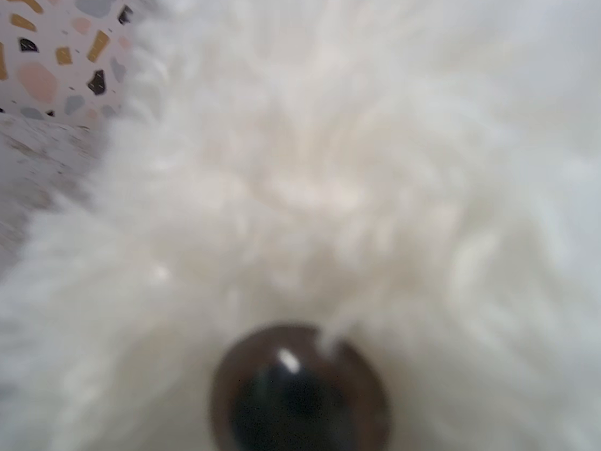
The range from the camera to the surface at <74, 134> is 23 inches.
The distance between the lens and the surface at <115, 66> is 26 inches.
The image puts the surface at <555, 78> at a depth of 2 inches.
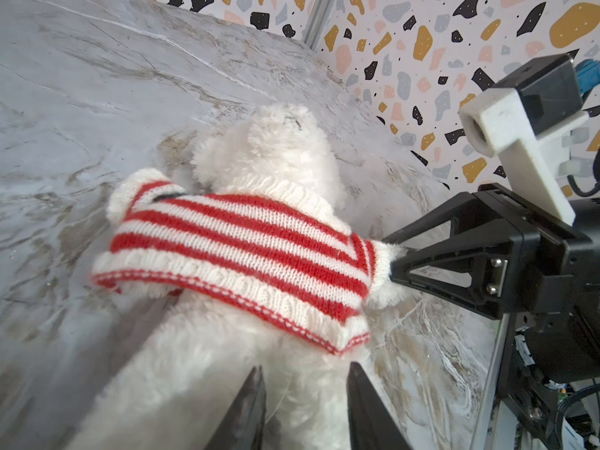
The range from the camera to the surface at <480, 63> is 21 inches.
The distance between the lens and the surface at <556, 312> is 6 inches.
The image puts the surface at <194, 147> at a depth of 11 inches.
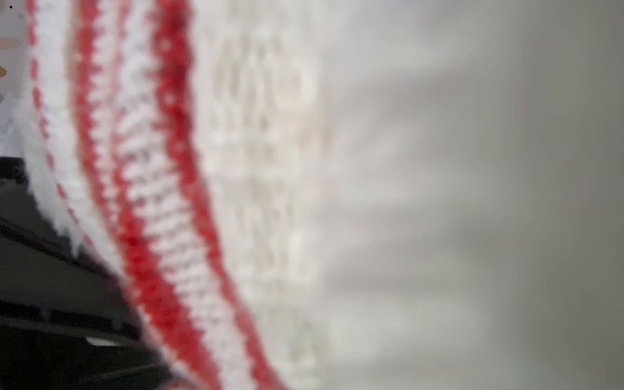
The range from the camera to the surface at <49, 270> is 4 inches.
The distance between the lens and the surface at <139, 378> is 4 inches.
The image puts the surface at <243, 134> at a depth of 2 inches.
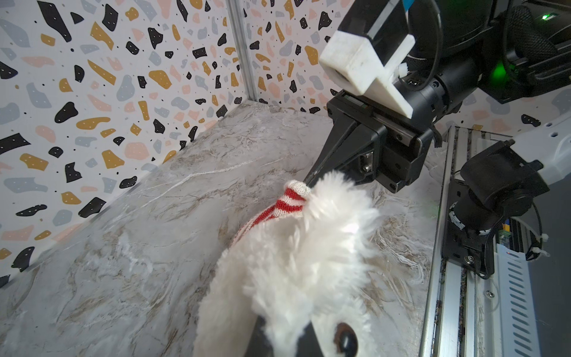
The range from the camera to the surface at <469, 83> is 8 inches.
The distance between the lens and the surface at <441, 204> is 17 inches.
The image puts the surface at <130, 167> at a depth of 23 inches.
